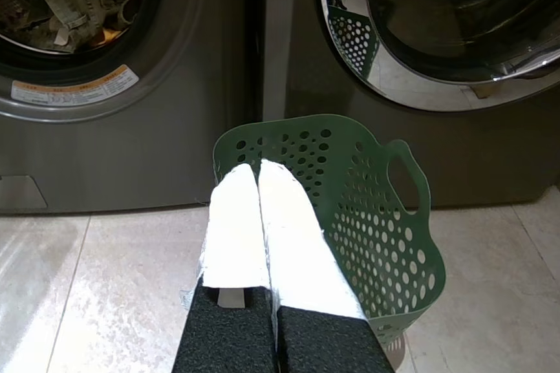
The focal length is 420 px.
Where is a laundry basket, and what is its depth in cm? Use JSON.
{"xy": [325, 147], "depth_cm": 80.4}
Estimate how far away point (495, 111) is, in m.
0.772
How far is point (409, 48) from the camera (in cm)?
69.5
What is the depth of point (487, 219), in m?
0.976
